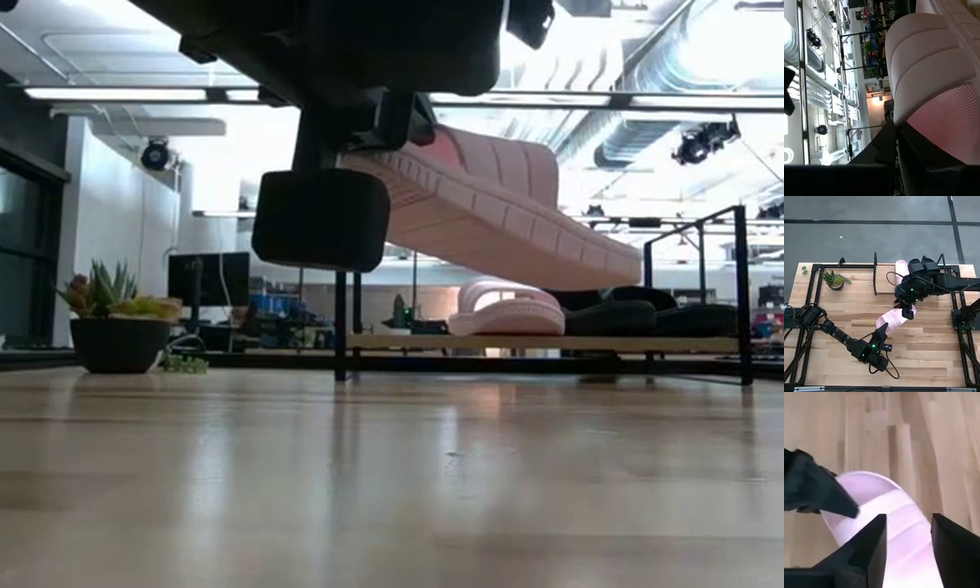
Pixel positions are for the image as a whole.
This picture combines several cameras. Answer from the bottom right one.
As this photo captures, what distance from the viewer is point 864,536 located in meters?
0.08

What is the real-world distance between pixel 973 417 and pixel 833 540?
13.81 inches

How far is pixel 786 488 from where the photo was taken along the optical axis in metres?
0.21

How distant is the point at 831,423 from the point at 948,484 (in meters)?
0.28

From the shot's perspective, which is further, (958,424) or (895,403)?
(895,403)

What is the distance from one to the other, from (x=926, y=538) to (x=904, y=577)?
0.04 meters

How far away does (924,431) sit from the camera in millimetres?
420

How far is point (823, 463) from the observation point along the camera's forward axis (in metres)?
0.43

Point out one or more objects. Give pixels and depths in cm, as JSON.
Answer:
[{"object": "slide", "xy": [851, 491], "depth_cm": 23.6}]

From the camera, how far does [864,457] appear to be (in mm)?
424

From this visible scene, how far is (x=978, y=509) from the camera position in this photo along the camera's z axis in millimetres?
356

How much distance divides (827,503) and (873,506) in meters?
0.05

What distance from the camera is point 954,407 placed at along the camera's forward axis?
0.42 m

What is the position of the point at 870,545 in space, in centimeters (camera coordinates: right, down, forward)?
(-0.4, 1.8, 7.1)

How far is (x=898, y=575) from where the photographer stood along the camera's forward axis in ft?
0.66

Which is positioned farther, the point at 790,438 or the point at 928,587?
the point at 790,438

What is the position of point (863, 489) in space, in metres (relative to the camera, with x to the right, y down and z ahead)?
(-0.020, -0.001, 0.238)

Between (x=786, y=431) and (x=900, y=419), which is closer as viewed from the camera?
(x=900, y=419)
